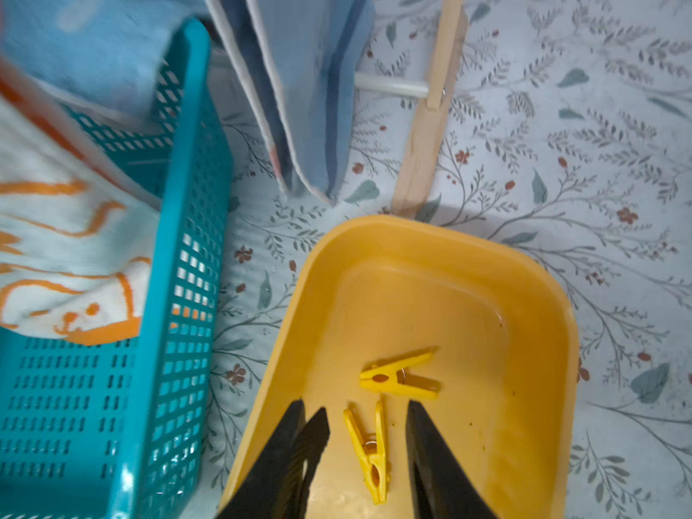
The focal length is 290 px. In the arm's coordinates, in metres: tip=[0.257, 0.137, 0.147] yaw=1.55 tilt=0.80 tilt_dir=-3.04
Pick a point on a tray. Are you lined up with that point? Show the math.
Tray: at (527, 315)
Going straight down, the gripper lands at: (378, 387)
Error right in the image ≈ 0.104 m
Error up in the image ≈ 0.046 m
Image right, in the arm's axes = (cos(yaw), sin(yaw)) = (cos(1.55), sin(1.55)) = (0.021, 1.000)
Image up, in the arm's axes = (-sin(yaw), cos(yaw)) = (-1.000, 0.021)
Move = error right × image right + error up × image up = 0.104 × (0.021, 1.000) + 0.046 × (-1.000, 0.021) = (-0.044, 0.105) m
New position = tip + move = (0.257, 0.137) + (-0.044, 0.105) = (0.213, 0.242) m
Length of the move = √((-0.044)² + 0.105²) = 0.114 m
Lined up (within 0.02 m)? 0.114 ≥ 0.02, so no
